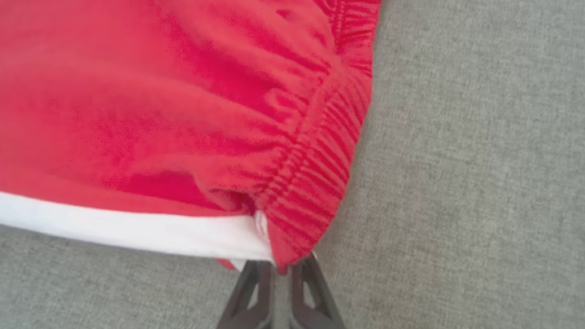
<question>I want to know how far point (6, 12) is from the camera.</question>
<answer>17.0cm</answer>
<question>how far away is point (429, 160) from the camera in this shot</question>
<answer>13.1cm</answer>
<question>Point (434, 252) is how far from the camera?</question>
<answer>11.8cm</answer>
<question>Seen from the camera, which is farther off, point (158, 44) or point (364, 226)?</question>
<answer>Point (158, 44)</answer>
<question>Tell me how far into the scene point (565, 304) sits, measured from the camera.</question>
<answer>10.8cm</answer>
<question>how far away is point (509, 168) from the camera in this shot</question>
<answer>12.8cm</answer>
